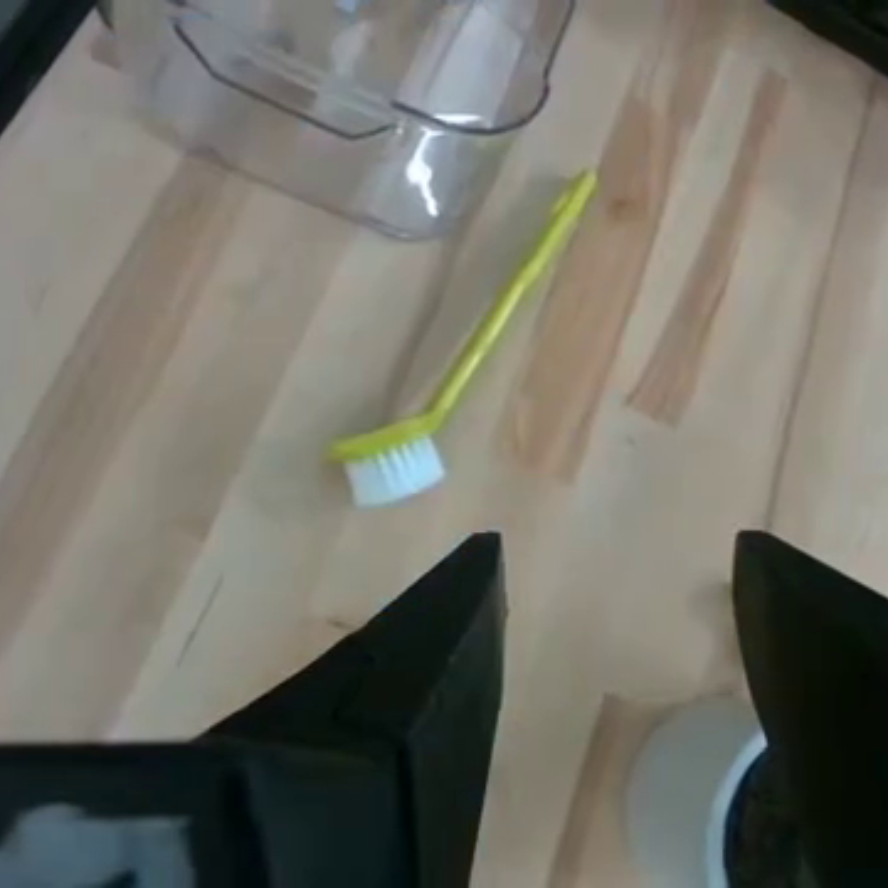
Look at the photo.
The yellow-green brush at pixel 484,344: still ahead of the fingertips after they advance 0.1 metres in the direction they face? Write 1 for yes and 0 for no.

1

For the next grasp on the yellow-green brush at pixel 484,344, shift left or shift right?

left

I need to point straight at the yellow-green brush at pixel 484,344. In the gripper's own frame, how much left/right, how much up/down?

0.044 metres to the left, 0.031 metres down

